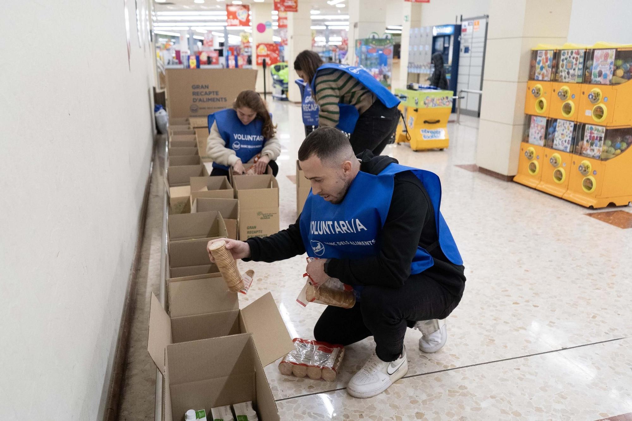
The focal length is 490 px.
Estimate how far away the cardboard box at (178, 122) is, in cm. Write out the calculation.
Opposite edges: (169, 121), (189, 122)
Physical size: about 24.8 cm
Size in pixels = sqrt((189 - 169)^2 + (122 - 121)^2) = 20 px
Depth = focal length * physical size / size in pixels = 490 * 24.8 / 20 = 607.6 cm
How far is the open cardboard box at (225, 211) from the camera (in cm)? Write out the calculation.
Opposite edges: (191, 211), (237, 211)
Physical size: about 27.9 cm
Size in pixels = 237 - 191 = 46 px
Depth = focal length * physical size / size in pixels = 490 * 27.9 / 46 = 297.2 cm
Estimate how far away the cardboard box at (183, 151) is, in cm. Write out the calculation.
Opposite edges: (168, 151), (198, 151)
Physical size: about 25.1 cm
Size in pixels = 198 - 168 = 30 px
Depth = focal length * physical size / size in pixels = 490 * 25.1 / 30 = 410.0 cm
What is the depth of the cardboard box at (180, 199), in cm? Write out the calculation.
Opposite edges: (179, 186), (179, 213)
Physical size: about 18.0 cm
Size in pixels = 213 - 186 = 27 px
Depth = focal length * physical size / size in pixels = 490 * 18.0 / 27 = 326.7 cm
